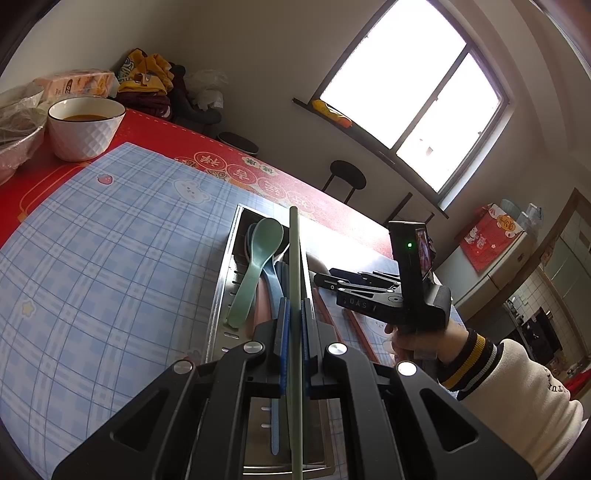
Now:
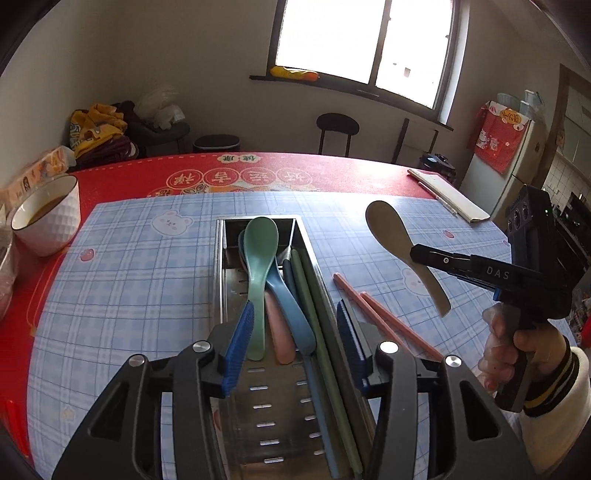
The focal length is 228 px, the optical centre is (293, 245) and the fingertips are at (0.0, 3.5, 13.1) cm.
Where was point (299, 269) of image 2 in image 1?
[289, 271]
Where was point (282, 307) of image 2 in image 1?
[271, 293]
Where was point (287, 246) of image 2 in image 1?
[282, 252]
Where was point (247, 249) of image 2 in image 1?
[254, 239]
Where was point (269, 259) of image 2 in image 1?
[269, 254]
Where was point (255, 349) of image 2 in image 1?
[236, 316]
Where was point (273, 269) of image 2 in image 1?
[269, 263]
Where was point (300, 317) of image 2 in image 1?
[282, 306]
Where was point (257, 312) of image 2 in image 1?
[248, 287]
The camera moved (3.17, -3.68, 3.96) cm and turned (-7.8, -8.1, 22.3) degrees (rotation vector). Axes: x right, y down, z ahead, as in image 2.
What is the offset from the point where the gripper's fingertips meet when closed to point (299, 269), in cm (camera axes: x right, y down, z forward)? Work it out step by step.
In image 1: (289, 271)
Lens distortion: small
Without the rotation = (289, 271) rotated by (7.8, 8.1, -22.3) degrees = (325, 234)
Parallax in y = 234 - 269 = -35 px
Pixels from centre = 234 - 245 = -11 px
Depth = (focal length * move down - pixels from centre * move ahead) / parallax = (228 * (-3.68) - (-11) * 3.96) / (-35) = (-839.04 - (-43.56)) / (-35) = -795.48 / (-35) = 22.7 cm
Right of the camera = (x - centre x) * depth / focal length = (299 - 293) * 22.7 / 228 = 0.6 cm
Down from the camera = (y - centre y) * depth / focal length = (269 - 245) * 22.7 / 228 = 2.4 cm
From the fingertips = (right, down, depth) - fingertips = (0.6, 2.4, 22.7) - (0.0, 3.5, 13.1) = (0.6, -1.1, 9.6) cm
Is that point where the fingertips would close? no
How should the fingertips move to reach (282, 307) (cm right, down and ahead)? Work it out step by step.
In image 1: (271, 293)
Lens distortion: small
Without the rotation = (271, 293) rotated by (7.8, 8.1, -22.3) degrees = (316, 261)
Parallax in y = 261 - 307 = -46 px
Pixels from centre = 261 - 245 = 16 px
Depth = (focal length * move down - pixels from centre * move ahead) / parallax = (228 * (-3.68) - 16 * 3.96) / (-46) = (-839.04 - 63.36) / (-46) = -902.4 / (-46) = 19.6 cm
Right of the camera ≈ -1.0 cm
Down from the camera ≈ 5.5 cm
From the fingertips = (right, down, depth) - fingertips = (-1.0, 5.5, 19.6) - (0.0, 3.5, 13.1) = (-1.0, 2.0, 6.5) cm
Is that point where the fingertips would close? no
